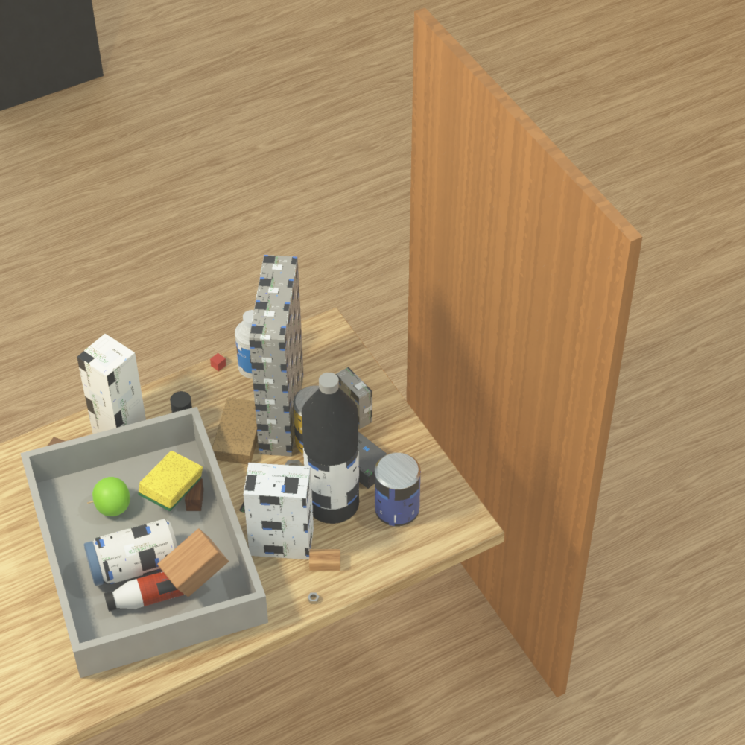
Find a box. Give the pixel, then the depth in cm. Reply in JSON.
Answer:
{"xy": [236, 432], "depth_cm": 280.7}

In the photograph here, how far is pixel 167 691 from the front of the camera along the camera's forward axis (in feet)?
8.242

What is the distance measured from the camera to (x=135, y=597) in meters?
2.573

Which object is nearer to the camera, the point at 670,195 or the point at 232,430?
the point at 232,430

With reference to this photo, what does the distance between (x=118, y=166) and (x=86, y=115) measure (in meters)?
0.228

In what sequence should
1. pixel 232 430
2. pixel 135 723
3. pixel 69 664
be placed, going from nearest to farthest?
pixel 69 664
pixel 232 430
pixel 135 723

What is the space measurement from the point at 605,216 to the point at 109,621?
39.04 inches

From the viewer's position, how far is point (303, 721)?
3210mm

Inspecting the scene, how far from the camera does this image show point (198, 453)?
2.807 m

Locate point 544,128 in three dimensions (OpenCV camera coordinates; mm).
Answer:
(452, -642, 4352)

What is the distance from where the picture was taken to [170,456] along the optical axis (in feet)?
8.915

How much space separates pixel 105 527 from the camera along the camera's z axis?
8.880ft

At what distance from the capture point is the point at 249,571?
8.406ft

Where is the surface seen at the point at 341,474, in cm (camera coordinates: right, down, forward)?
(-4.9, 16.1, 261.8)

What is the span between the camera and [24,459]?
8.884ft

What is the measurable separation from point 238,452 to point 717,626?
1.149 meters

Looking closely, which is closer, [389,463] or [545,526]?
[389,463]

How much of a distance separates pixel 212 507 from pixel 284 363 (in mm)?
289

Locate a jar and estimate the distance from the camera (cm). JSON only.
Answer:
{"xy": [130, 552], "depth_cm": 258.9}
